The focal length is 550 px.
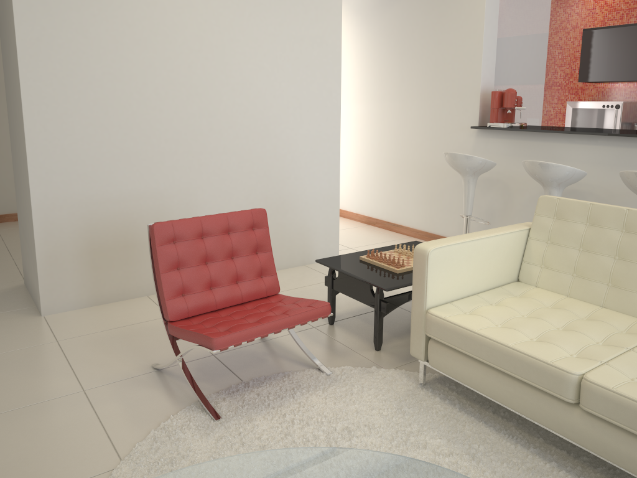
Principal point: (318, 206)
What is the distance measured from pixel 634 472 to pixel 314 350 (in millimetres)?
1724

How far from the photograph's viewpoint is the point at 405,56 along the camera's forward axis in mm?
5739

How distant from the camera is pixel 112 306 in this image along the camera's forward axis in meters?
3.88

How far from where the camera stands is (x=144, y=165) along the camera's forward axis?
12.9 feet

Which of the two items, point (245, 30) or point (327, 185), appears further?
point (327, 185)

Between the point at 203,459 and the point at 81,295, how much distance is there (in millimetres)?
2027

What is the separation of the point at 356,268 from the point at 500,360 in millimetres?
1222

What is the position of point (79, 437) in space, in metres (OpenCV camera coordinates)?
(-1.03, 0.99, 2.37)

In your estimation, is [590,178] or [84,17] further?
[590,178]

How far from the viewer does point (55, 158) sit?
3.59m

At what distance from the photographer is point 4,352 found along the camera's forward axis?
3161mm

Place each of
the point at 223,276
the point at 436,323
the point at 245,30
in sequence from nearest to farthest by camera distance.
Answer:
the point at 436,323 → the point at 223,276 → the point at 245,30

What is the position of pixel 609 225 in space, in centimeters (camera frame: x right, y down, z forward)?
(144, 9, 272)

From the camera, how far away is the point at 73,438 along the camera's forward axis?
236 centimetres

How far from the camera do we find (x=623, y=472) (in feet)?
7.05

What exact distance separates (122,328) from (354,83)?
4.06 meters

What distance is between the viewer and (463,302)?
275 centimetres

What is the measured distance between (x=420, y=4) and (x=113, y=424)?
4677 mm

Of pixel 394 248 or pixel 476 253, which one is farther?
pixel 394 248

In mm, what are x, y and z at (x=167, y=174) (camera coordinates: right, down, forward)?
(-1109, -233, 4032)

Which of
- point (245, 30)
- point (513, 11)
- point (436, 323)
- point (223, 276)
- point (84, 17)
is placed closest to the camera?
point (436, 323)

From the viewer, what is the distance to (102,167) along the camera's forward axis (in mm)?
3763

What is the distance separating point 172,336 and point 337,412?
2.99 ft
